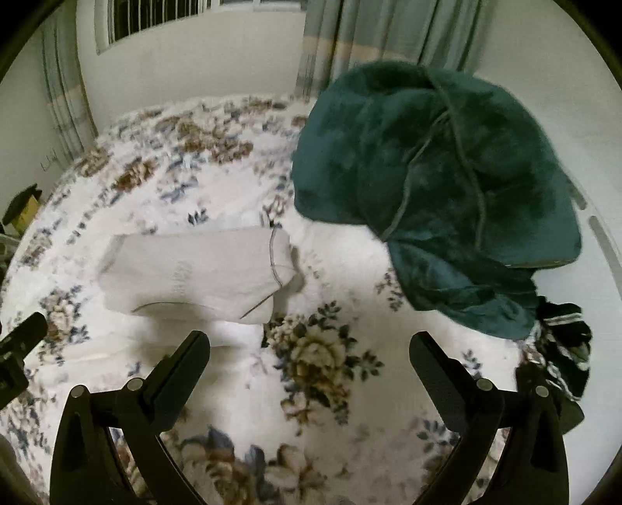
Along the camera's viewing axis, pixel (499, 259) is 40.2 centimeters out.
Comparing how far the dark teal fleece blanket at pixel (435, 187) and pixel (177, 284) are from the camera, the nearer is pixel (177, 284).
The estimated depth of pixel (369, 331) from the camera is 36.5 centimeters.
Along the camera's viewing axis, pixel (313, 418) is 28.5 centimeters out.
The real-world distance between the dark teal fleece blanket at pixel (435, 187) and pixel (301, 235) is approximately 31.0 centimeters.
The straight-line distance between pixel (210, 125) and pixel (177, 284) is 65.5 centimeters.
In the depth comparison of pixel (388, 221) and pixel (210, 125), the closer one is pixel (388, 221).
